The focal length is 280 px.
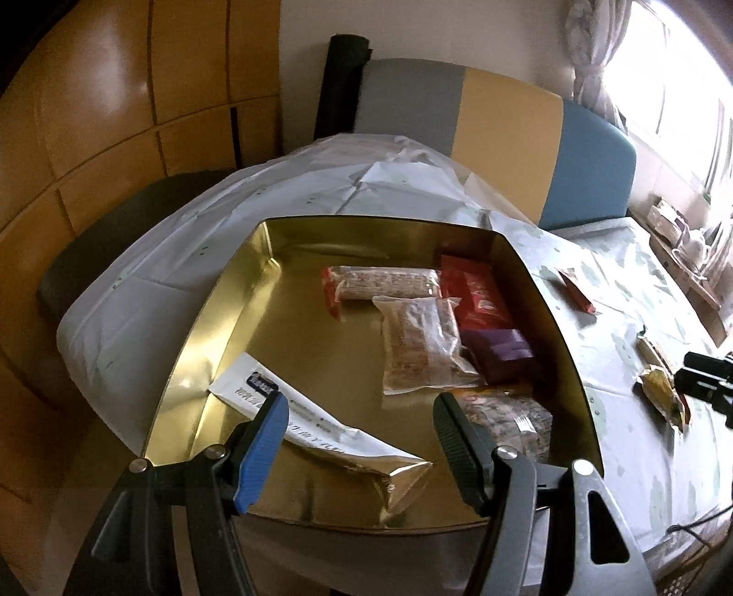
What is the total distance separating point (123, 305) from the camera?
0.867 feet

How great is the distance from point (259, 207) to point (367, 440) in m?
0.39

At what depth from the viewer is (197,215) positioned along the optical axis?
0.41m

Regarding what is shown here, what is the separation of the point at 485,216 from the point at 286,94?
1308mm

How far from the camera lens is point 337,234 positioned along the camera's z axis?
30.5 cm

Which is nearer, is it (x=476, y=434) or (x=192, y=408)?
(x=476, y=434)

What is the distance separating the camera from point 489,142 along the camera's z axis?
2.462 ft

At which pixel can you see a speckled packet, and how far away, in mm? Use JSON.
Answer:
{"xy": [509, 417], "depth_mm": 154}

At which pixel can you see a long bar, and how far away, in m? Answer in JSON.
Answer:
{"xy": [385, 284], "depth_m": 0.245}

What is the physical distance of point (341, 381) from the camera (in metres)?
0.21

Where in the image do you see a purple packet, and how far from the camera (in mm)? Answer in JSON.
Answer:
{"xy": [501, 355], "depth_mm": 194}

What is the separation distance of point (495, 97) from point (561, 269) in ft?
2.54

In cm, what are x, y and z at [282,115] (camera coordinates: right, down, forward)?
(-40.2, -107.8, 115.1)

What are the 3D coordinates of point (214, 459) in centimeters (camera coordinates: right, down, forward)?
(-4.2, 4.1, 6.7)

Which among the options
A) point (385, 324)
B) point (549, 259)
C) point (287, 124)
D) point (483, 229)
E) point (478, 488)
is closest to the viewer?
point (478, 488)

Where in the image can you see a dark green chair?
(114, 239)

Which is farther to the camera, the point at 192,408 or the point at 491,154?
the point at 491,154

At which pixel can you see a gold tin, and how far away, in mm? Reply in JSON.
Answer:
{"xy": [215, 316], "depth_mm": 209}

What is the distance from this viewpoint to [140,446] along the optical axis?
16.3 centimetres

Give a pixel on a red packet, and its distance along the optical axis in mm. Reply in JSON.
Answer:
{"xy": [476, 293], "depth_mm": 256}

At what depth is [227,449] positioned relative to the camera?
73mm

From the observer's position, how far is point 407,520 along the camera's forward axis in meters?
0.14

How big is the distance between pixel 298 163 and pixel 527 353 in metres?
0.62
